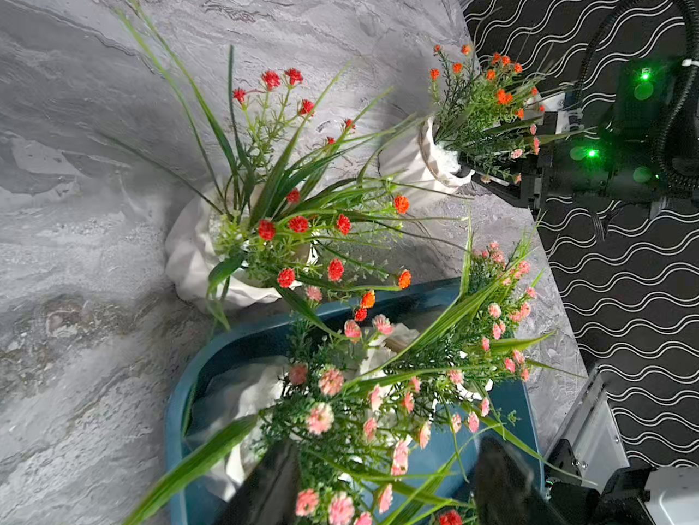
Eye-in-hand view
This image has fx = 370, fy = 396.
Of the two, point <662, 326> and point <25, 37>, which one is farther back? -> point <662, 326>
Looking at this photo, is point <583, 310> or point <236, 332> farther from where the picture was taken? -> point <583, 310>
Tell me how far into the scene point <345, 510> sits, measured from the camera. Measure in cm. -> 14.4 cm
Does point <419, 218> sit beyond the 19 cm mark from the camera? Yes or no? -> yes
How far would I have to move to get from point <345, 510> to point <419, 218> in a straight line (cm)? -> 35.9 cm
